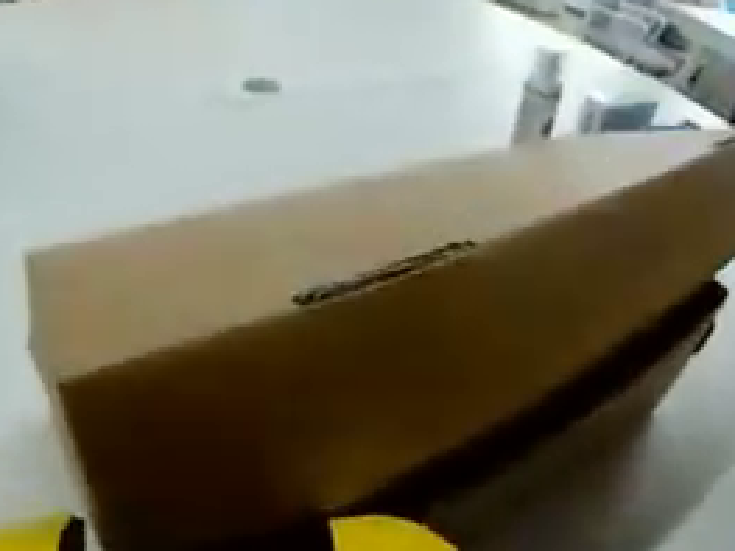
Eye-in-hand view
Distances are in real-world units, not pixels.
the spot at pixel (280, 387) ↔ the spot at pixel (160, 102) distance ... 51.2 cm
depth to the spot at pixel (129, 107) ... 51.8 cm
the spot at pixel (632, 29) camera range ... 265.8 cm
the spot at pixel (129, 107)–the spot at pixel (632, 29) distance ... 291.1 cm
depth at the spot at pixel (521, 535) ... 24.7 cm
